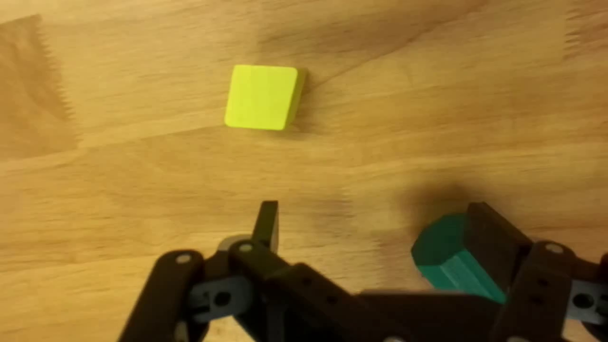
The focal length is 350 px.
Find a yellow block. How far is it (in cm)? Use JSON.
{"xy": [261, 98], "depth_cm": 15.9}
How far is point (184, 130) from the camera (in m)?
0.203
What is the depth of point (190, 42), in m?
0.188
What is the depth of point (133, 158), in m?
0.212
